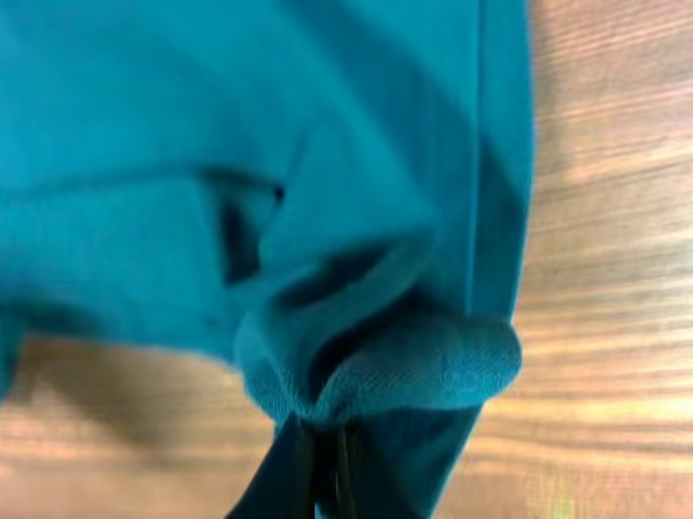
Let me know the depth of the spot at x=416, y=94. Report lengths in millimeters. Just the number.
182
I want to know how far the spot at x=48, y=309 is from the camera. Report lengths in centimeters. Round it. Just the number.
30
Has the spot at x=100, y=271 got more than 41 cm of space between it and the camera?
Nope
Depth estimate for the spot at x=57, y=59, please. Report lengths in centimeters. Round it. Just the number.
22
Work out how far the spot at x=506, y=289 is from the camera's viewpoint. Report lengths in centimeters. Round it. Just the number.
20
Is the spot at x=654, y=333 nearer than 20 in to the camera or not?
Yep
